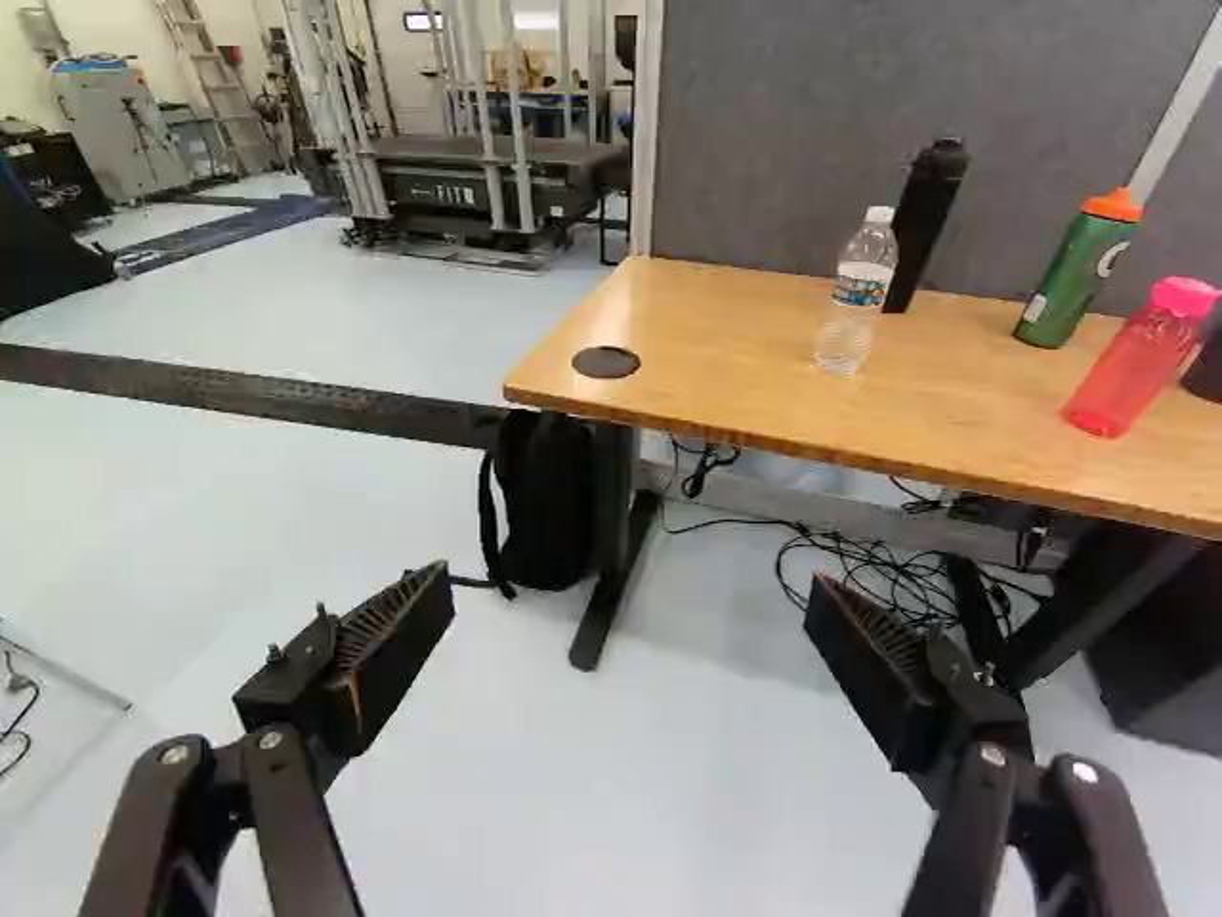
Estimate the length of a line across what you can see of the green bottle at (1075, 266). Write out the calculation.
Real size: about 6.9 cm
Edges: (1055, 254), (1100, 280)
Size in pixels = sqrt((1100 - 1055)^2 + (280 - 254)^2) = 52 px
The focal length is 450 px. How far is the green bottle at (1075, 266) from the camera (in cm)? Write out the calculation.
Depth = focal length * real size / size in pixels = 450 * 6.9 / 52 = 59.7 cm
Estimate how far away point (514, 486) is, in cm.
100.8
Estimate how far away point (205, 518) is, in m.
1.310
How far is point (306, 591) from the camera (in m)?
1.135
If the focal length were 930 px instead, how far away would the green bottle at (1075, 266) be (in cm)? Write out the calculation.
Depth = focal length * real size / size in pixels = 930 * 6.9 / 52 = 123.4 cm
